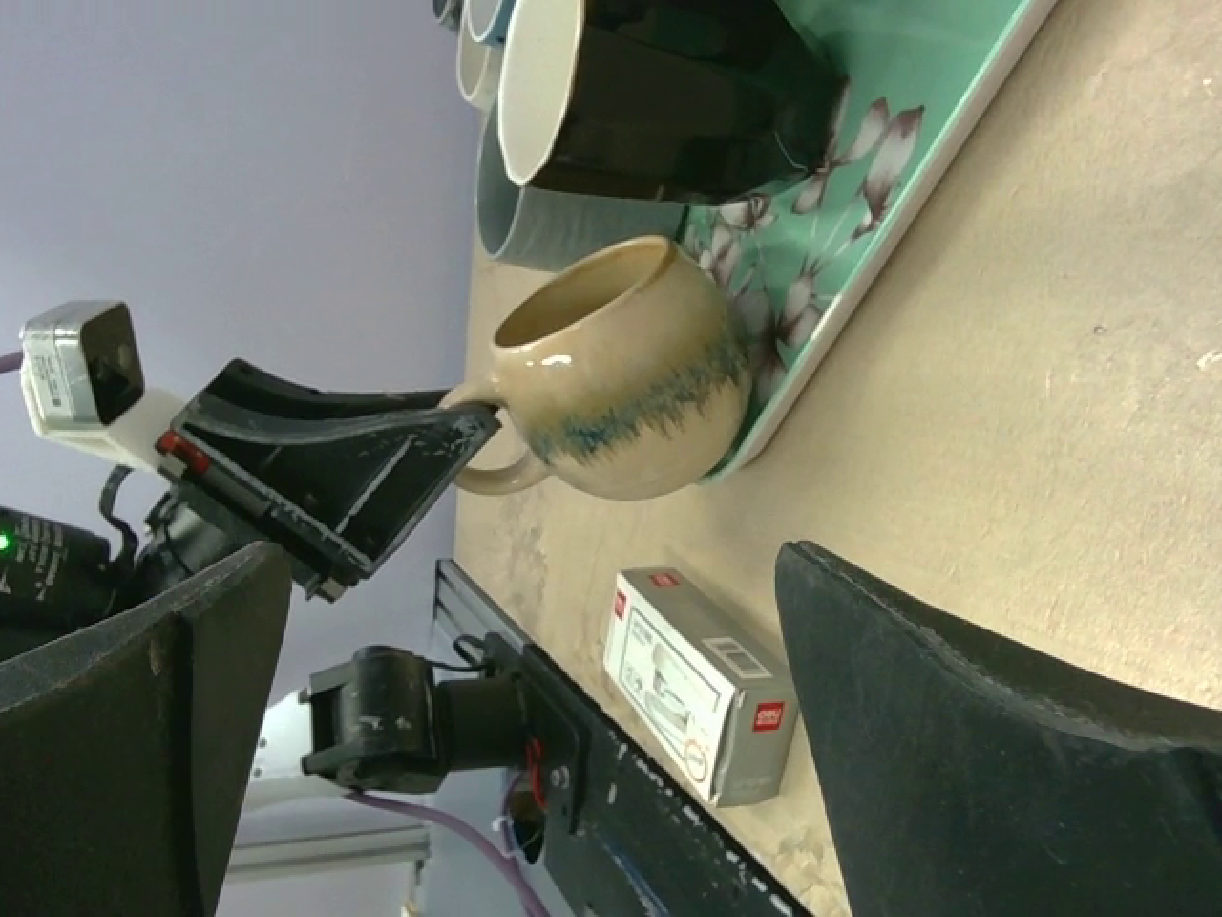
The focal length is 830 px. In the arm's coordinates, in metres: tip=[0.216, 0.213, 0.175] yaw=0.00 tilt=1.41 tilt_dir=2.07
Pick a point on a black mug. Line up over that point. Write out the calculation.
Black mug: pixel (669, 96)
Going straight down, the gripper lands at: (1162, 564)
Error right in the picture ≈ -0.085 m
Error up in the picture ≈ 0.158 m
Picture right, in the arm's axes = (cos(yaw), sin(yaw)) = (cos(0.00), sin(0.00)) = (1.000, 0.000)
Picture up, in the arm's axes = (-sin(yaw), cos(yaw)) = (0.000, 1.000)
Move = error right * picture right + error up * picture up = -0.085 * (1.000, 0.000) + 0.158 * (0.000, 1.000) = (-0.085, 0.158) m
Goal = tip + move = (0.216, 0.213) + (-0.085, 0.158) = (0.131, 0.371) m
Distance to move = sqrt((-0.085)^2 + 0.158^2) = 0.179 m
Lined up to begin with (within 0.02 m)? 0.179 >= 0.02, so no
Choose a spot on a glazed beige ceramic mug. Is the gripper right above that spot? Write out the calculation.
Glazed beige ceramic mug: pixel (617, 381)
Going straight down, the gripper lands at: (1162, 564)
Error right in the picture ≈ -0.127 m
Error up in the picture ≈ 0.070 m
Picture right, in the arm's axes = (cos(yaw), sin(yaw)) = (cos(0.00), sin(0.00)) = (1.000, 0.000)
Picture up, in the arm's axes = (-sin(yaw), cos(yaw)) = (0.000, 1.000)
Move = error right * picture right + error up * picture up = -0.127 * (1.000, 0.000) + 0.070 * (0.000, 1.000) = (-0.127, 0.070) m
Goal = tip + move = (0.216, 0.213) + (-0.127, 0.070) = (0.089, 0.283) m
Distance to move = sqrt((-0.127)^2 + 0.070^2) = 0.145 m
Lined up (within 0.02 m)? 0.145 >= 0.02, so no
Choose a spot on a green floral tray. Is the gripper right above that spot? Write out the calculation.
Green floral tray: pixel (791, 247)
Going straight down, the gripper lands at: (1162, 564)
Error right in the picture ≈ -0.124 m
Error up in the picture ≈ 0.132 m
Picture right, in the arm's axes = (cos(yaw), sin(yaw)) = (cos(0.00), sin(0.00)) = (1.000, 0.000)
Picture up, in the arm's axes = (-sin(yaw), cos(yaw)) = (0.000, 1.000)
Move = error right * picture right + error up * picture up = -0.124 * (1.000, 0.000) + 0.132 * (0.000, 1.000) = (-0.124, 0.132) m
Goal = tip + move = (0.216, 0.213) + (-0.124, 0.132) = (0.092, 0.345) m
Distance to move = sqrt((-0.124)^2 + 0.132^2) = 0.181 m
Lined up (within 0.02 m)? 0.181 >= 0.02, so no
